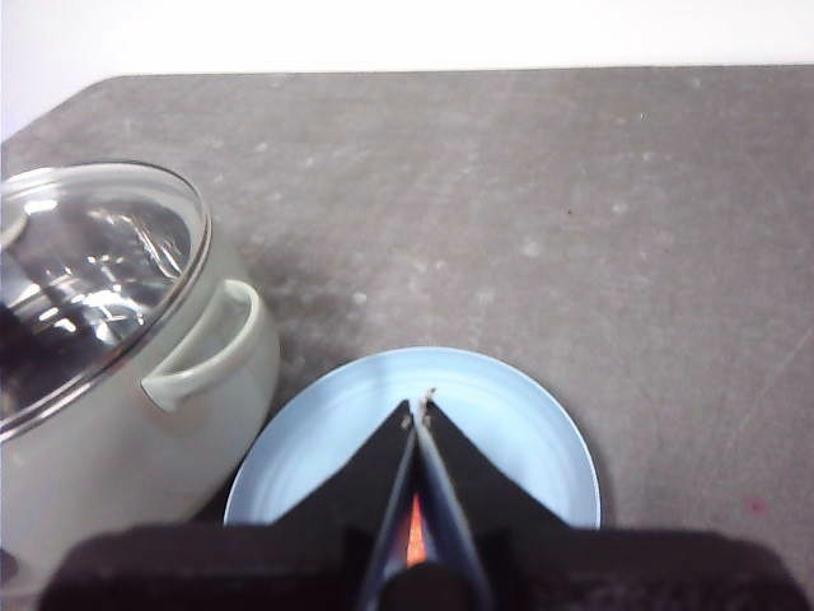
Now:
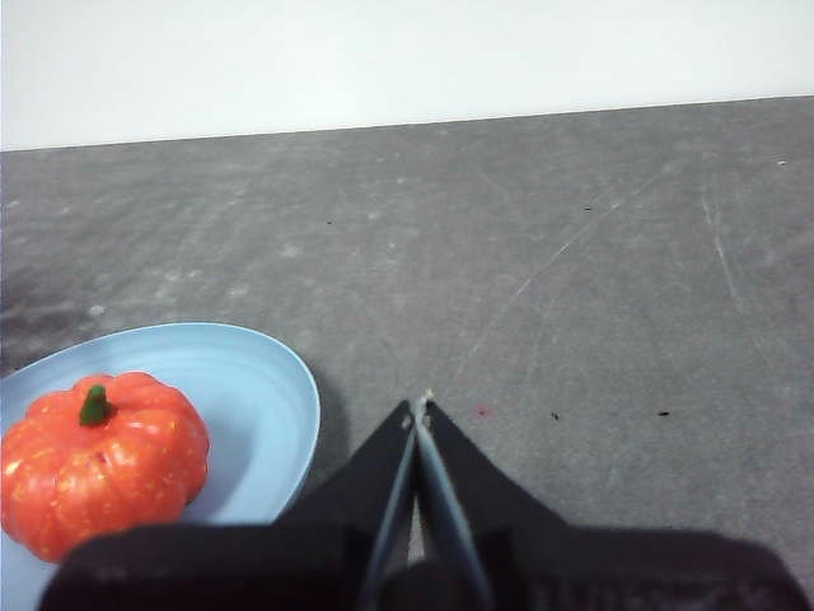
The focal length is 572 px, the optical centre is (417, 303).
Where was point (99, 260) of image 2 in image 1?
[351, 233]
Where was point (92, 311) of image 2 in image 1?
[356, 298]
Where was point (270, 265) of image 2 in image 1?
[513, 265]
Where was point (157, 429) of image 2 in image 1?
hidden
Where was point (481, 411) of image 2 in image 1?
[754, 506]
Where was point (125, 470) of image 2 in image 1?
hidden
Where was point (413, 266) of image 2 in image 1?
[669, 290]
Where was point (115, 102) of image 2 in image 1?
[343, 30]
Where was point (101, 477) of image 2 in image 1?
hidden
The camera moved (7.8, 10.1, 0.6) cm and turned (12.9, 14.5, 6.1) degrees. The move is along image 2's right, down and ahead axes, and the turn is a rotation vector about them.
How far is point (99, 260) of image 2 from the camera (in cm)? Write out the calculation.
In image 1: (351, 233)
Lens distortion: small
Without the rotation = (351, 233) rotated by (-12.9, -14.5, -6.1) degrees = (196, 379)
Shift in y = 379 - 260 = 119 px
Pixels from centre = 379 - 303 = 76 px
Depth = (focal length * move down - pixels from centre * move ahead) / shift = (572 * 10.1 - 76 * 0.6) / 119 = (5777.2 - 45.6) / 119 = 5731.6 / 119 = 48.2 cm
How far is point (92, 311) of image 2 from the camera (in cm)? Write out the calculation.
In image 1: (356, 298)
Lens distortion: small
Without the rotation = (356, 298) rotated by (-12.9, -14.5, -6.1) degrees = (205, 449)
Shift in y = 449 - 311 = 138 px
Pixels from centre = 449 - 303 = 146 px
Depth = (focal length * move down - pixels from centre * move ahead) / shift = (572 * 10.1 - 146 * 0.6) / 138 = (5777.2 - 87.6) / 138 = 5689.6 / 138 = 41.2 cm
